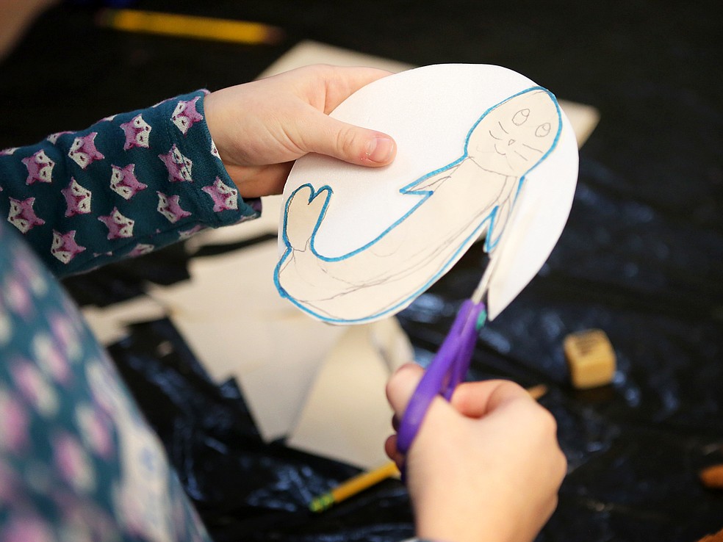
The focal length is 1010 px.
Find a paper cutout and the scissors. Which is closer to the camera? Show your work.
Paper cutout: pixel (427, 198), depth ≈ 47.6 cm
Scissors: pixel (447, 363), depth ≈ 40.3 cm
Comparison: 40.3 < 47.6
Closer: scissors
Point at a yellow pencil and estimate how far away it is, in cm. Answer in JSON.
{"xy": [377, 474], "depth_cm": 55.3}
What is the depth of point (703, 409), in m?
0.58
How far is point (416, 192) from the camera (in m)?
0.48
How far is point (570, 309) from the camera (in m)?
0.65
